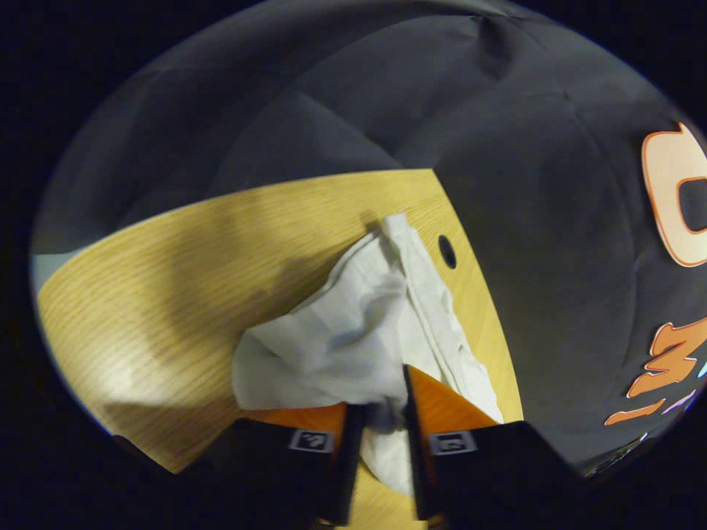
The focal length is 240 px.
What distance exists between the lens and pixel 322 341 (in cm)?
11.8

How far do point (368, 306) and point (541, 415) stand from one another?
3.325 ft

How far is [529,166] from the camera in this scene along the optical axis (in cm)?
30.6

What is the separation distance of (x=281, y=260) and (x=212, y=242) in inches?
1.85

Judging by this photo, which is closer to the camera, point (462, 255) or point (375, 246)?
point (375, 246)

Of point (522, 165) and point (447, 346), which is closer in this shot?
point (447, 346)

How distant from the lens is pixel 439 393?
0.097 m

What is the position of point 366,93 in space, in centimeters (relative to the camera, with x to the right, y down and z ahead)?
(0.8, -31.8, 28.9)

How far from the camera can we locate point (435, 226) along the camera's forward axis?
0.365 metres

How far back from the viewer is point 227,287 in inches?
4.51

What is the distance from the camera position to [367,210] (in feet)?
0.776

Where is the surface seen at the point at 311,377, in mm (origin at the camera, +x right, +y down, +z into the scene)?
(-22, 60, 99)

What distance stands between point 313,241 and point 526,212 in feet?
1.374

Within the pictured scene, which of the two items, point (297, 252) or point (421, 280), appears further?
point (421, 280)

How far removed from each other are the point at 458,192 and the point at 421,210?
17.2 centimetres

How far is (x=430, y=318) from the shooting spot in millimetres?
222

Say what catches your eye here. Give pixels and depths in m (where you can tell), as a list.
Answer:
- table (157, 294)
- trousers (356, 323): 0.142 m

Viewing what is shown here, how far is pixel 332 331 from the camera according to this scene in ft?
0.418
